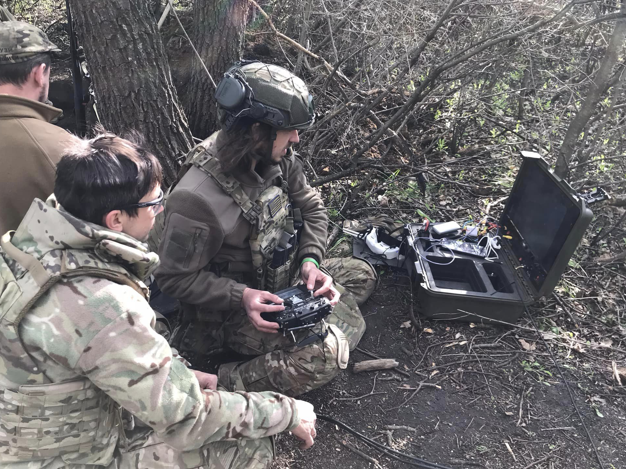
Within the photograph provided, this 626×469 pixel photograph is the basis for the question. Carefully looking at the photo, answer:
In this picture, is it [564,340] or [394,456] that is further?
[564,340]

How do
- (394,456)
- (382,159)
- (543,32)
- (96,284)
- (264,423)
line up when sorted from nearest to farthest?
(96,284) < (264,423) < (394,456) < (543,32) < (382,159)

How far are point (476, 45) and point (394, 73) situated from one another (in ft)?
4.70

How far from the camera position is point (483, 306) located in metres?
3.61

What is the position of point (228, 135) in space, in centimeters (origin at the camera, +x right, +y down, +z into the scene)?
(-49, -57, 263)

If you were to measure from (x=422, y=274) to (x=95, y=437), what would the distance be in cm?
260

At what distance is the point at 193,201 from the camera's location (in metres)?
2.53

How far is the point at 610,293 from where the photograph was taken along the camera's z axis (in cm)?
414

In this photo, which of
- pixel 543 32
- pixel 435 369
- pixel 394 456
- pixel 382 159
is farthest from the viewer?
pixel 382 159

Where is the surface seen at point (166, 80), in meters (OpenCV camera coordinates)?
(-1.21, -1.27, 3.77)

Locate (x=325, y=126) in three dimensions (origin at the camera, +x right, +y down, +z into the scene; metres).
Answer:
(0.14, -1.20, 5.06)

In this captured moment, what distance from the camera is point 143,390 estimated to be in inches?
65.2

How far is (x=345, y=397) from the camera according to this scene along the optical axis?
10.5ft

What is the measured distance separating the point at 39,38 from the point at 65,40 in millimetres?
5639

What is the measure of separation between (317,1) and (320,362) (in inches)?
184

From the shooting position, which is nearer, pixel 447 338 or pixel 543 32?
pixel 447 338

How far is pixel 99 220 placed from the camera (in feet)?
5.61

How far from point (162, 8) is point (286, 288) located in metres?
5.91

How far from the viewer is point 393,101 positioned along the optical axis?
562 cm

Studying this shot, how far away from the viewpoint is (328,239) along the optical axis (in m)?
4.47

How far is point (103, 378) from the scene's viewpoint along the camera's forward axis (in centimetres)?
162

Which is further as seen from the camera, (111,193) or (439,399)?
(439,399)

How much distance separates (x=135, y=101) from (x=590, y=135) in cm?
491
